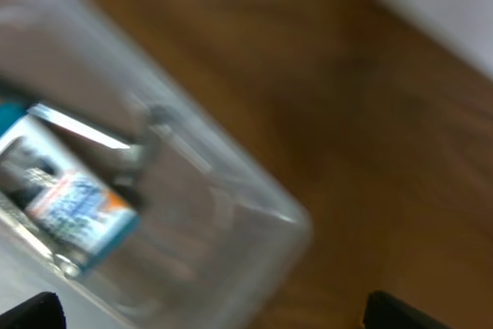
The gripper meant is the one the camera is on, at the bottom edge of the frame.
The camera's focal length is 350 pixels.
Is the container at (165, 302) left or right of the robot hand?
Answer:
left
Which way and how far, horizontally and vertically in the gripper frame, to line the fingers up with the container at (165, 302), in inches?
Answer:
left by 1.6 / down by 6.4
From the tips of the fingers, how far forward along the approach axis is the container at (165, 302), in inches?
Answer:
7.3
